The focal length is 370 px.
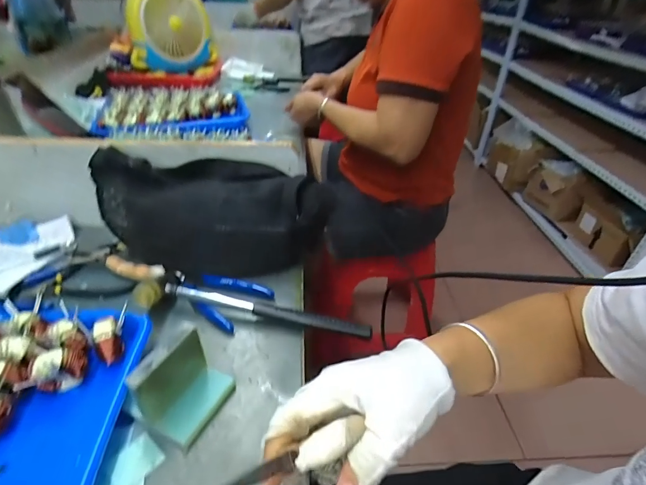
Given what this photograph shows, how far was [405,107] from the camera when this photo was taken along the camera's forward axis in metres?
0.687

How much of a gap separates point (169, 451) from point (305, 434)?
0.135 meters

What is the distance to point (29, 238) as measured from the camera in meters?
0.509

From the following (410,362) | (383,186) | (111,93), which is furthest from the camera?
(111,93)

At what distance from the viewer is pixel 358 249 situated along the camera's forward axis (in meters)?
0.923

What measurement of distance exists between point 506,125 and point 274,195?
2.203 metres

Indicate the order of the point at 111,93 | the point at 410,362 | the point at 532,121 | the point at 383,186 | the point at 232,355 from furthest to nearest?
the point at 532,121 > the point at 111,93 > the point at 383,186 > the point at 232,355 > the point at 410,362

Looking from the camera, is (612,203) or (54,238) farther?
(612,203)

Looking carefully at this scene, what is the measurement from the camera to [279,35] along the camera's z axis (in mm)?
1718

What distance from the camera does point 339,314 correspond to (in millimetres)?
1091

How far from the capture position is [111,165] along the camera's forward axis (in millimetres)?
419

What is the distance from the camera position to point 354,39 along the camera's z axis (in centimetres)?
202.1

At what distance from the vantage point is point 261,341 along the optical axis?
1.258ft

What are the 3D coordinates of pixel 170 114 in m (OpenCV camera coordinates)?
(-0.341, -0.285, 0.829)

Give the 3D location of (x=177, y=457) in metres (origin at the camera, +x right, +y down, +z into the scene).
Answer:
(-0.114, 0.169, 0.291)

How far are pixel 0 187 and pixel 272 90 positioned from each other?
85.9 cm

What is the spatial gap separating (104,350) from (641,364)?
0.428m

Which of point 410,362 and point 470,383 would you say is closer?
point 410,362

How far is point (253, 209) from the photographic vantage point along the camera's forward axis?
43.7cm

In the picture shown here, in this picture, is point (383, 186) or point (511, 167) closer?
point (383, 186)

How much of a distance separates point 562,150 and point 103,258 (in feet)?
6.799

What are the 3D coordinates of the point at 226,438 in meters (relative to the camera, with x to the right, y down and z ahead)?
(-0.078, 0.159, 0.301)

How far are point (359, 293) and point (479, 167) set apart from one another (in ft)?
5.624
